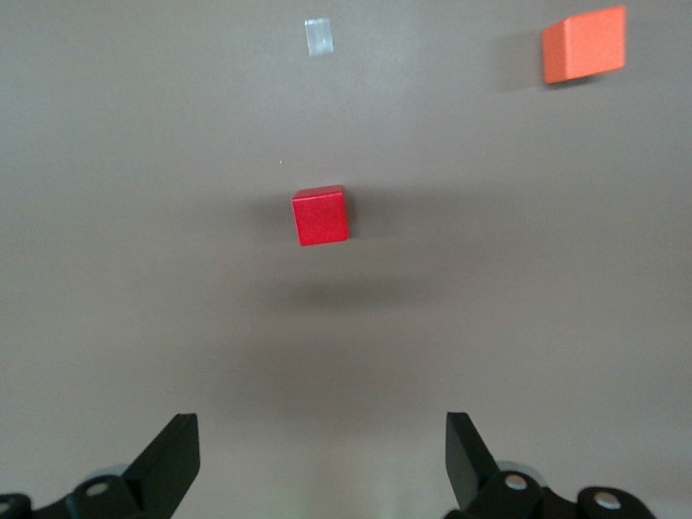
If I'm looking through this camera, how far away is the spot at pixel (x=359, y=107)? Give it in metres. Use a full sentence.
The z-distance from the camera to the spot at pixel (x=359, y=107) is 0.420 m.

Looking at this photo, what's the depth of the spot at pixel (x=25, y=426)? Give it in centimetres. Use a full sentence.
The spot at pixel (x=25, y=426) has a depth from the camera of 55.1 cm.

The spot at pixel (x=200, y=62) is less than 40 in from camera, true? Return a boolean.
True

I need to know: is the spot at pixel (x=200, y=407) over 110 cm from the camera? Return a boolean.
False

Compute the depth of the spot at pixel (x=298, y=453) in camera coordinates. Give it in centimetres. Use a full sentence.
From the lens, the spot at pixel (x=298, y=453) is about 56.2 cm away.

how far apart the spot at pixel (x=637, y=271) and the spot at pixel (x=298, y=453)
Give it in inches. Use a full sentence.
Between the spot at pixel (x=637, y=271) and the spot at pixel (x=298, y=453), the distance is 18.7 in.

